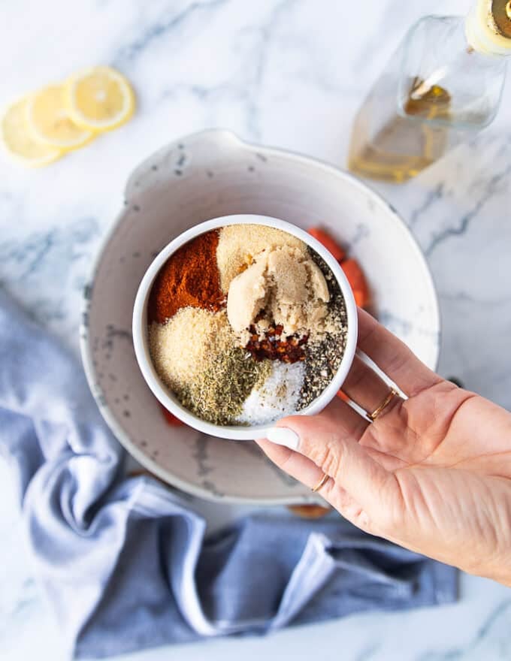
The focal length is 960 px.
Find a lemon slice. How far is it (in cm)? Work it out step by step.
Location: (99, 98)
Endpoints: (65, 89), (134, 108)
Apparent span = sqrt((134 - 65)**2 + (108 - 89)**2) = 72 px
Real span ~ 5.5 cm
Distance from the camera = focal length * real span / apparent span = 960 * 5.5 / 72 = 73.3 cm
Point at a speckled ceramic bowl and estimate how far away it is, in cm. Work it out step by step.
Location: (192, 203)
Endpoints: (125, 446), (324, 167)
Apparent span = sqrt((324 - 125)**2 + (446 - 167)**2) = 343 px
Real span ~ 24.3 cm
Distance from the camera = focal length * real span / apparent span = 960 * 24.3 / 343 = 68.0 cm
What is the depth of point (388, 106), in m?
0.693
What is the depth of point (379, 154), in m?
0.715
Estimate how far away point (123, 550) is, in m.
0.757
